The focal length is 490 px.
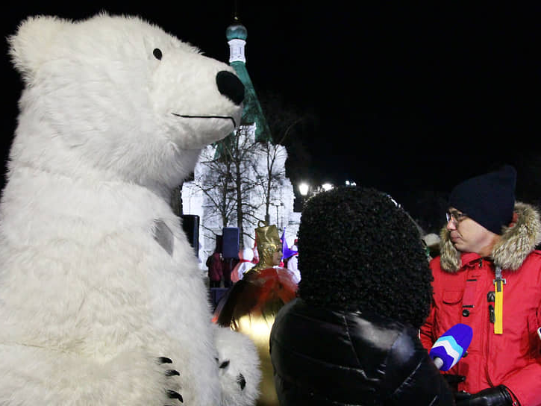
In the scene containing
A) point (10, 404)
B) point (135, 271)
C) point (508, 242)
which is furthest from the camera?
point (508, 242)

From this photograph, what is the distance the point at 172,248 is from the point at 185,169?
34 centimetres

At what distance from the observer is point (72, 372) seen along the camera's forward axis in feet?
4.91

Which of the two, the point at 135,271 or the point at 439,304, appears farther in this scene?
the point at 439,304

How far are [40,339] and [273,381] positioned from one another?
86.8 inches

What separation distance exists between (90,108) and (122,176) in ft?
0.89

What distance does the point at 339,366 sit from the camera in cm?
157

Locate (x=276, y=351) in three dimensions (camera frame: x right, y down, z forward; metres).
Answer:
(0.02, 0.57, 1.89)

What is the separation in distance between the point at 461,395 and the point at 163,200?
1.67 meters

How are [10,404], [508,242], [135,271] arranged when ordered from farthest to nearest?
[508,242], [135,271], [10,404]

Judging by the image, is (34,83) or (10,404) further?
(34,83)

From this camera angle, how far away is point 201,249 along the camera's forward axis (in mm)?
35501

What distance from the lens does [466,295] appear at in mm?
2814

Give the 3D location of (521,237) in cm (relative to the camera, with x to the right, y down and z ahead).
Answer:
(137, 19, 270)

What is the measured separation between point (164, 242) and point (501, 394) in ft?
5.85

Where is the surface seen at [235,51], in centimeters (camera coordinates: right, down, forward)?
(-275, -1180, 3797)

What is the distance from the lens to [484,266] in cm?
284

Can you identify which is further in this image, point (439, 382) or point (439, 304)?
point (439, 304)

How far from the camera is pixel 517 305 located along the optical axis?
2.64m

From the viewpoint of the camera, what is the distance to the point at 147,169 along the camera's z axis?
1.87 meters

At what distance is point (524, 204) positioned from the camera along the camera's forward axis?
2.94 m

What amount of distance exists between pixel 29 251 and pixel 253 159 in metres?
29.7

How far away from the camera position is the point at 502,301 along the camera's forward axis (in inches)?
105
